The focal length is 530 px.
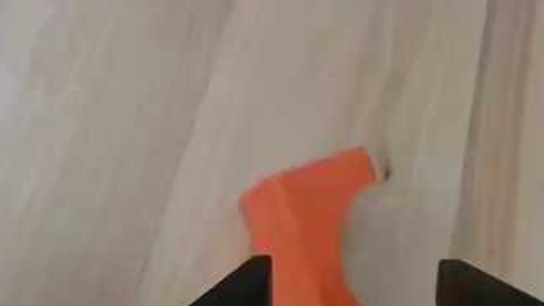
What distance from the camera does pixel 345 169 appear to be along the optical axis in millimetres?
140

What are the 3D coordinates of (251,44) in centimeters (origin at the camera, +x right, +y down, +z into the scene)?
(-0.6, -3.5, 17.2)

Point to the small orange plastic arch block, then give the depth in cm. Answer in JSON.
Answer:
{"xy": [335, 282], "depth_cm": 12.8}

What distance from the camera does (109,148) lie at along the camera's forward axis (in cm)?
14.8

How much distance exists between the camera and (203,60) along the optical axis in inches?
6.49

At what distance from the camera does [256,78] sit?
0.169m

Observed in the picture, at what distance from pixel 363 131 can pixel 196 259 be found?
0.071 meters

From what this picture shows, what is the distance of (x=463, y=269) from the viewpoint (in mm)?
95

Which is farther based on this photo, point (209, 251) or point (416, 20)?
point (416, 20)

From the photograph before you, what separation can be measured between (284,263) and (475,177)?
9.0cm

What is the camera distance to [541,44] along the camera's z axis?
0.221m

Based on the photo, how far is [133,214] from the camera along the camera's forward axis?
0.145 meters

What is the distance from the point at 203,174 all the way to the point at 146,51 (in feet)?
0.133

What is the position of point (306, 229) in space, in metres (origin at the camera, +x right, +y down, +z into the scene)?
(0.009, 0.019, 0.129)

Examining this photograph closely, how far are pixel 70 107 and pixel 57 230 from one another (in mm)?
34

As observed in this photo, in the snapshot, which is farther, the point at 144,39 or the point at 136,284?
the point at 144,39

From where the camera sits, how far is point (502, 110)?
0.663 ft

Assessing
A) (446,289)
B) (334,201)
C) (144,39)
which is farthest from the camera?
(144,39)
